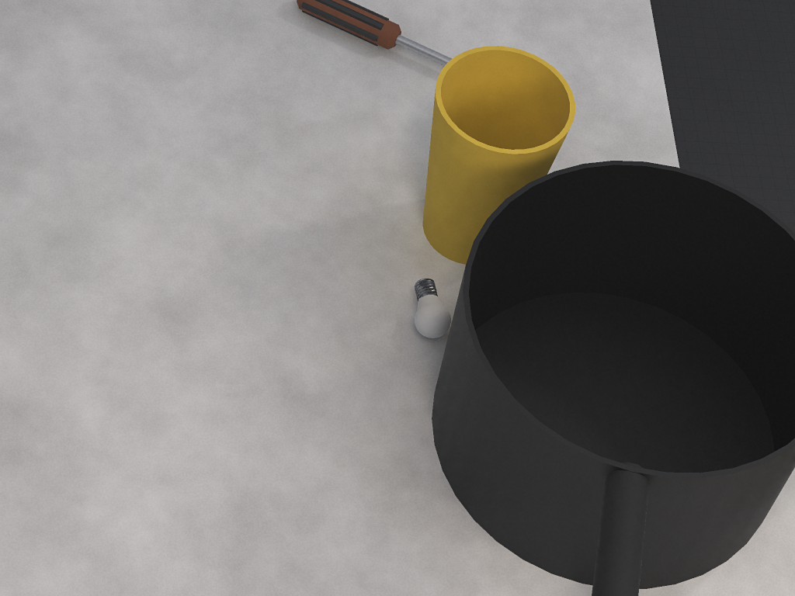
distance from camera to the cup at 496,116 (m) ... 1.35
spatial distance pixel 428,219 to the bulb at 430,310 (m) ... 0.07
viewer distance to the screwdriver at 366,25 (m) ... 1.44
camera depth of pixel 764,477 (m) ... 1.19
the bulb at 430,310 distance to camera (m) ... 1.32
